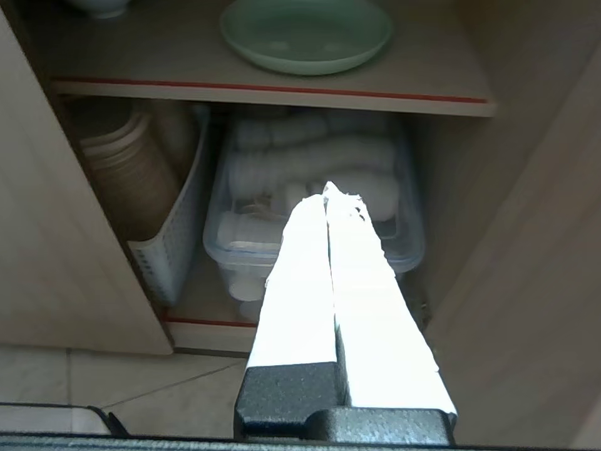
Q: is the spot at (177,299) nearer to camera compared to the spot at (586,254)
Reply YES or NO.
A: NO
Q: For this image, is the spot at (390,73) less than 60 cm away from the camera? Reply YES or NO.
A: YES
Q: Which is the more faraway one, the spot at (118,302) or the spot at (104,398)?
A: spot at (104,398)
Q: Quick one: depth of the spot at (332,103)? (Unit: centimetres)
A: 43.5
